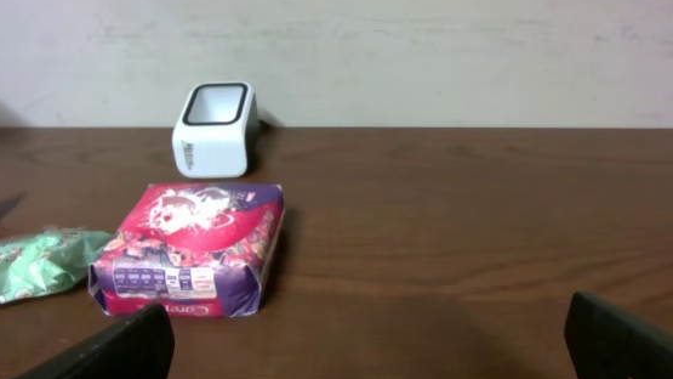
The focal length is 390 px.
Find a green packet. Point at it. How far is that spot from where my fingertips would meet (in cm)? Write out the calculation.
Where the fingertips would meet: at (359, 336), depth ≈ 9.5 cm
Green packet: at (30, 266), depth ≈ 30.5 cm
Ahead = object depth − fingertip depth = 30.5 − 9.5 = 21.0 cm
Right of the fingertips ≈ -25.7 cm
Down from the fingertips ≈ 2.4 cm
Total distance = √(ahead² + right² + down²) = √(21.0² + (-25.7)² + 2.4²) = 33.3 cm
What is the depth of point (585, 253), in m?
0.347
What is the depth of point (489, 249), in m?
0.357
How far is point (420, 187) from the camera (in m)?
0.450
